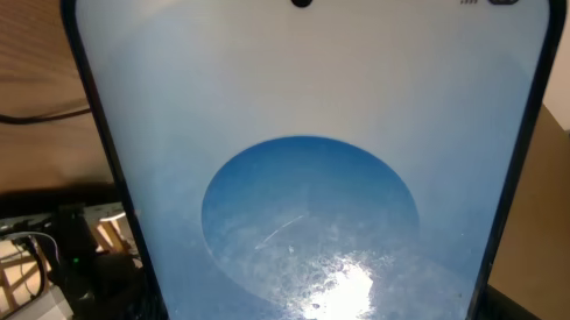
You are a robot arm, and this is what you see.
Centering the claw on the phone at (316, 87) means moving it 1 mm right and 56 mm up.
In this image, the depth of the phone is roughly 65 mm.
